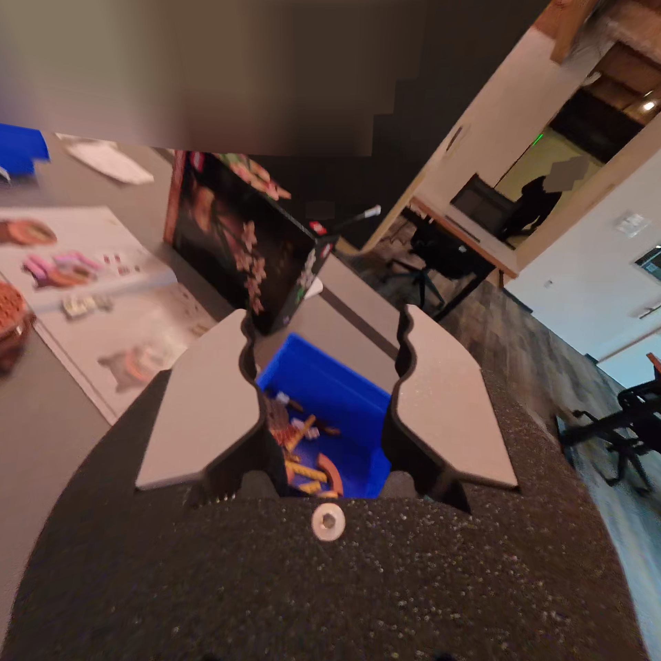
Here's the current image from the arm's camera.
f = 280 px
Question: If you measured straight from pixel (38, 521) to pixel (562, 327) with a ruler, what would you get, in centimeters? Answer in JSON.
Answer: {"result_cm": 526.7}

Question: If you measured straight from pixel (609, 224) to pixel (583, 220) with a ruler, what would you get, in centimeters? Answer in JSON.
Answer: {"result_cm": 26.7}

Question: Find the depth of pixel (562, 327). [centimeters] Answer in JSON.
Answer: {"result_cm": 404.6}

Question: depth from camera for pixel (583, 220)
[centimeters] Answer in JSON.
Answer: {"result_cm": 353.4}

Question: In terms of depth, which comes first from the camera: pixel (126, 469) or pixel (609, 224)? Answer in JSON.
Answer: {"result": "pixel (126, 469)"}

